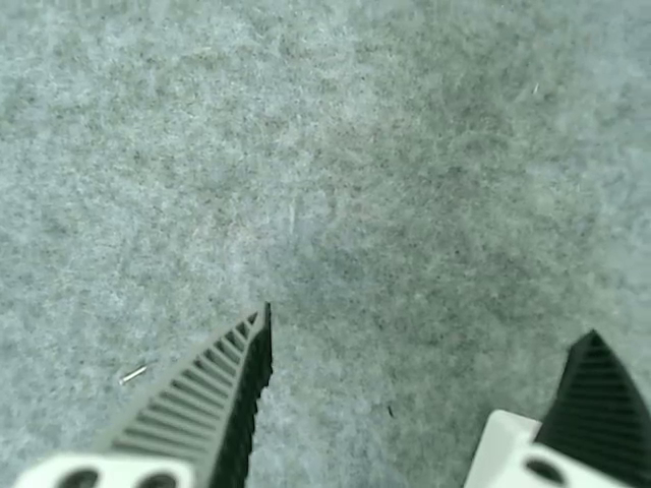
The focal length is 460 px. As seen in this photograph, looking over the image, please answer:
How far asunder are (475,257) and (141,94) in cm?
11.1

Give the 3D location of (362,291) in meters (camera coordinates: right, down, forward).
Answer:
(0.015, 0.016, 0.142)

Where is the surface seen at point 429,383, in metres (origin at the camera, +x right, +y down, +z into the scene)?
(0.036, 0.045, 0.146)

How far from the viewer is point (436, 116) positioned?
0.140 metres

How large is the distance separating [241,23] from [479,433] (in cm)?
14.7

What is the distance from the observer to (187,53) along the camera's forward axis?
0.447 ft

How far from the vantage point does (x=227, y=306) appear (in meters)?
0.141

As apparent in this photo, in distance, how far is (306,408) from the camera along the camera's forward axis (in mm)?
145

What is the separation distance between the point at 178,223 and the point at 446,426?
10.5cm

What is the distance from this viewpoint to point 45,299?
5.48 inches

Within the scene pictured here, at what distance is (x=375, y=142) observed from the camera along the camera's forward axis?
0.459 feet

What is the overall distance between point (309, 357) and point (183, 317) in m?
0.041

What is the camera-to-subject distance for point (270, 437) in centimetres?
14.7

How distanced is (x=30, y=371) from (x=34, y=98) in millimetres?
82

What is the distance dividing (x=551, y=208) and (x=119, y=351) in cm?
13.9

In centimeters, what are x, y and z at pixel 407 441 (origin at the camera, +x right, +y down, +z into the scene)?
(3.0, 6.4, 14.8)

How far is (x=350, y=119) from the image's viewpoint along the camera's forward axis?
139mm

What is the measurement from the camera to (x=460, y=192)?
0.462 ft
